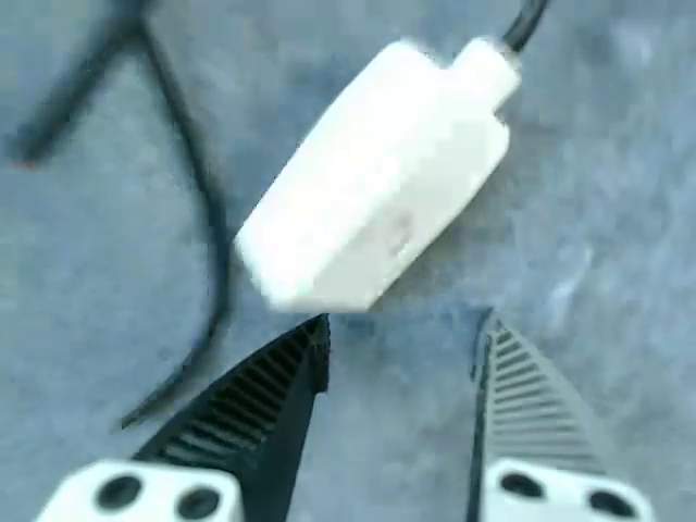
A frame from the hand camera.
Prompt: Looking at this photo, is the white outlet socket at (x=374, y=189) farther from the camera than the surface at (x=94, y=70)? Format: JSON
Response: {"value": false}

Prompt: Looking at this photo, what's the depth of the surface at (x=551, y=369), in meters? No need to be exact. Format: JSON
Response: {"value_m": 0.10}

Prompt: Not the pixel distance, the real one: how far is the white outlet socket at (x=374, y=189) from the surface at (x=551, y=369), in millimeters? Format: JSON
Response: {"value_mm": 53}

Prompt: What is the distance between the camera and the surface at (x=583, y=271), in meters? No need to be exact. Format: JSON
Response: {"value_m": 0.12}

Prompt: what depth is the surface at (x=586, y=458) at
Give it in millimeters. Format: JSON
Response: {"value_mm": 80}

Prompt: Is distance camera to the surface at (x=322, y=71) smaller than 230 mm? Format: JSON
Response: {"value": true}

